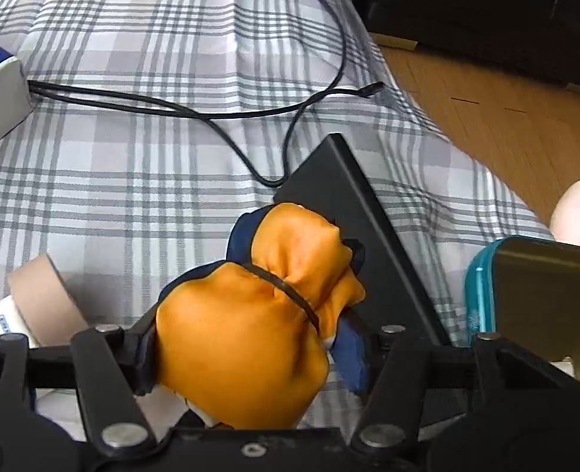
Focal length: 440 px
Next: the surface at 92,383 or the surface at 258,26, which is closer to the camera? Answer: the surface at 92,383
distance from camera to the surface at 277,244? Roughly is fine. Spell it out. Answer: thirteen centimetres
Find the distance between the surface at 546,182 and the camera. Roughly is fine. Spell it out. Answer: ninety-seven centimetres
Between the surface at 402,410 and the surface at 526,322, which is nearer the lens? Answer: the surface at 402,410
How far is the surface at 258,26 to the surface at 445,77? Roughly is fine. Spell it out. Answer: eighty-four centimetres
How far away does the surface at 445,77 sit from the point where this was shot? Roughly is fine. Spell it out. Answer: one hundred five centimetres
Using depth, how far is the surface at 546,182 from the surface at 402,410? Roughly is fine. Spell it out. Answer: one hundred ten centimetres
